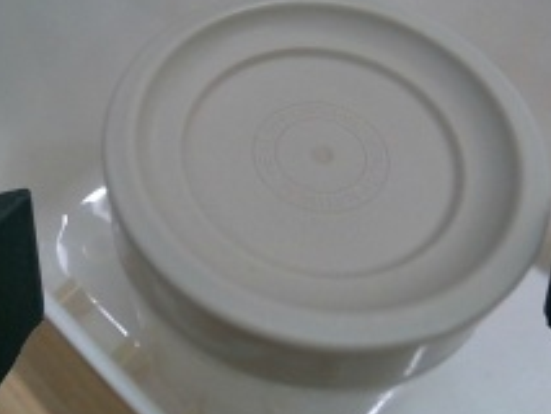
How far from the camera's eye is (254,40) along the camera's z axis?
0.382 feet

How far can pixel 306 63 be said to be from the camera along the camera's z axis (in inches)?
4.62

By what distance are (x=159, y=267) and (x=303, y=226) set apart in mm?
26

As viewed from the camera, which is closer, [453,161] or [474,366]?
[453,161]

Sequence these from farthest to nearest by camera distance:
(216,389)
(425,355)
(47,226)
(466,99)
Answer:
(47,226)
(216,389)
(466,99)
(425,355)

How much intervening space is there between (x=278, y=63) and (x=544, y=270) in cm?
12.7

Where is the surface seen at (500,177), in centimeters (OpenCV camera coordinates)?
(4.0, -0.5, 10.2)

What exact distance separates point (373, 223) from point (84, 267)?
0.369ft

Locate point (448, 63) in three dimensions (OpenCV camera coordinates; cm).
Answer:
(3.5, -2.9, 11.6)

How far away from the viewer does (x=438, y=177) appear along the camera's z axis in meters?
0.105

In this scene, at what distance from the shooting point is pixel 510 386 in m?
0.171

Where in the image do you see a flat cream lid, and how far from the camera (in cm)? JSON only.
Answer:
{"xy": [324, 169], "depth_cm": 10.4}

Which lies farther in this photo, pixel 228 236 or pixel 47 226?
pixel 47 226

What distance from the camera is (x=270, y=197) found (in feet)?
0.327

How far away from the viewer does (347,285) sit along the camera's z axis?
0.092m

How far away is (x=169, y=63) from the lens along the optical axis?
0.107m

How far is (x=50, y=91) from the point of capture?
0.155 metres

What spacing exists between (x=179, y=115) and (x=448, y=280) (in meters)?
0.055
